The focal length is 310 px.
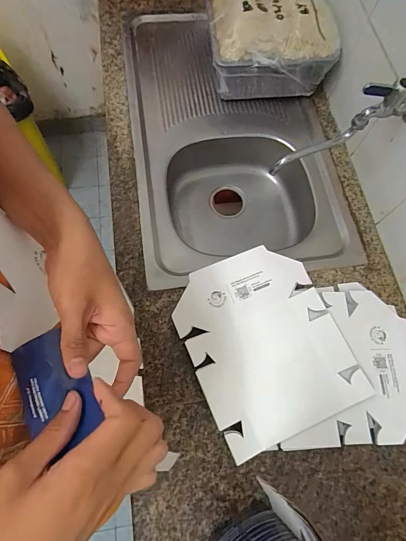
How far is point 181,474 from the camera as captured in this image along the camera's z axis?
0.539m

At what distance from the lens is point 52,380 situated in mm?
268

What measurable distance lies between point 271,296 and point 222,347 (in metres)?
0.144

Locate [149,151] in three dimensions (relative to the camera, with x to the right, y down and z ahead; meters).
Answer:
(-0.140, -0.312, 0.833)

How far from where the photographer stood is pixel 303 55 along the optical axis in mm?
738

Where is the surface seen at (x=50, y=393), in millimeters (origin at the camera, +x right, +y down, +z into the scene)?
(-130, 105, 262)

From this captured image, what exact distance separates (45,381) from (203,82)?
34.77 inches

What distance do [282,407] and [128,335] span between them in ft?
1.290

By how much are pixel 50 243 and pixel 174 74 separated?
832 mm

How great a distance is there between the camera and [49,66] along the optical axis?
1.489 metres

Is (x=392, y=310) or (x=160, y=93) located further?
(x=160, y=93)

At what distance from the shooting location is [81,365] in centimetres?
26.5

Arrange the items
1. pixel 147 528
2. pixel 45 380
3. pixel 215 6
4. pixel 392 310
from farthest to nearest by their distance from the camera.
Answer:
pixel 215 6, pixel 392 310, pixel 147 528, pixel 45 380

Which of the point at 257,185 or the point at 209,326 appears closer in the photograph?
the point at 209,326

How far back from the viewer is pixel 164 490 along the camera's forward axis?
529mm

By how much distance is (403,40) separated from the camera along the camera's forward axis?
672mm

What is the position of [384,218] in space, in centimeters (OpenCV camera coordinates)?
(40.9, -11.6, 71.6)

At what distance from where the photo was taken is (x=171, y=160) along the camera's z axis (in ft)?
2.757

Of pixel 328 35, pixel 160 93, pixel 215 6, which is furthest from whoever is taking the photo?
pixel 160 93

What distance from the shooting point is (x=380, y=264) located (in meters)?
0.705

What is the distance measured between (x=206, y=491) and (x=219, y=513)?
0.136 ft

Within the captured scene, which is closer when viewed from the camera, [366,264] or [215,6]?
[366,264]

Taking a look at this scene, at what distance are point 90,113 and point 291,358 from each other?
5.557ft
